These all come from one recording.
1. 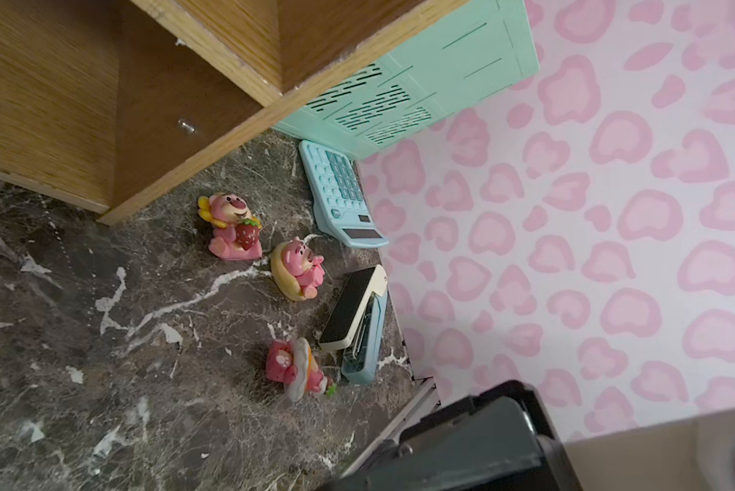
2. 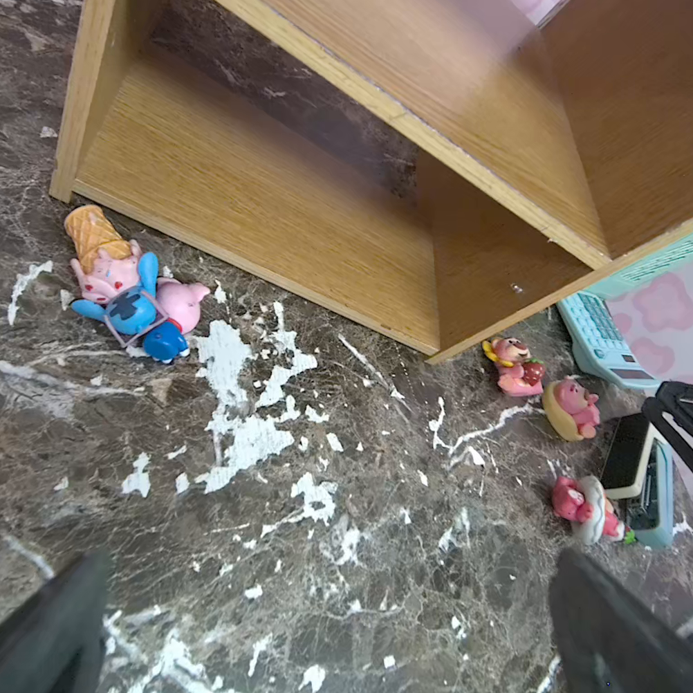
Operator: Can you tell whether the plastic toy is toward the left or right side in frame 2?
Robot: right
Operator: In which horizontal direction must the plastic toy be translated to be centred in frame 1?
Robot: right
